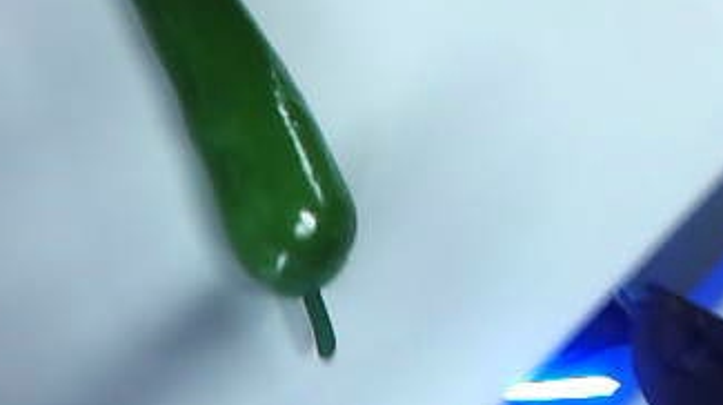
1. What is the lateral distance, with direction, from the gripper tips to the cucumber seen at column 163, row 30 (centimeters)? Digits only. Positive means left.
3.3
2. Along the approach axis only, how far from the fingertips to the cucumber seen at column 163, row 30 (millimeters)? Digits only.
119
